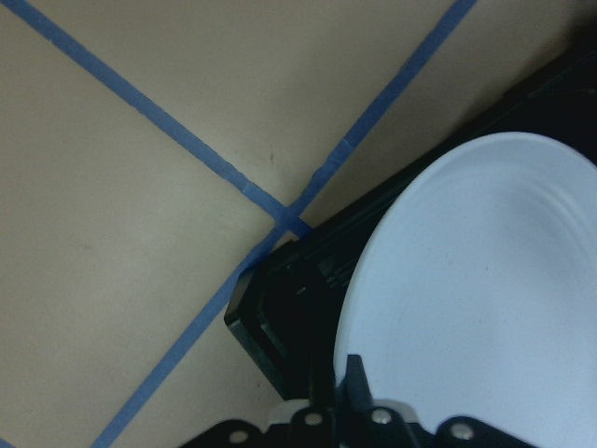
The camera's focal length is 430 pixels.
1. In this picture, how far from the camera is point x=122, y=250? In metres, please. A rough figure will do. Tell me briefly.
About 0.26 m from the camera.
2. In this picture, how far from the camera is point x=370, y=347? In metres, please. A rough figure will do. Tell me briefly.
About 0.18 m from the camera.
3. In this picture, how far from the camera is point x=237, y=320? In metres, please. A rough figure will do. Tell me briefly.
About 0.21 m from the camera.
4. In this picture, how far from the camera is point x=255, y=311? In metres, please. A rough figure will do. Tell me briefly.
About 0.22 m from the camera.
